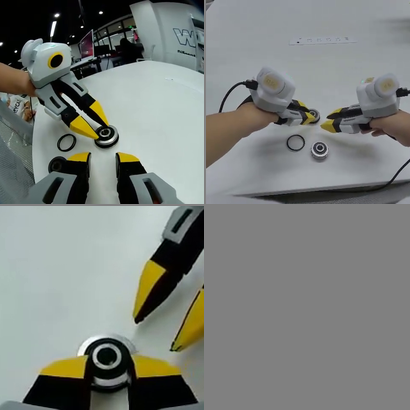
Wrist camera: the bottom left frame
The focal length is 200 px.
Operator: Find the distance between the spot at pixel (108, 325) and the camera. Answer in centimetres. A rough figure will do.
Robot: 17
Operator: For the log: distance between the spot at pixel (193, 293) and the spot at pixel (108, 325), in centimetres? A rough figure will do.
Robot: 9
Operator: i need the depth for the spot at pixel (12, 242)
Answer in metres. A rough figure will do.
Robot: 0.26
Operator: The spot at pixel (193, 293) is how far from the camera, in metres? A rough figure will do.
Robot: 0.19
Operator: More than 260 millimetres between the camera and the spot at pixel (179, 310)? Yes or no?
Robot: no
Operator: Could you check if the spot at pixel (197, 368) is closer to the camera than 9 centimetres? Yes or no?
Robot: no
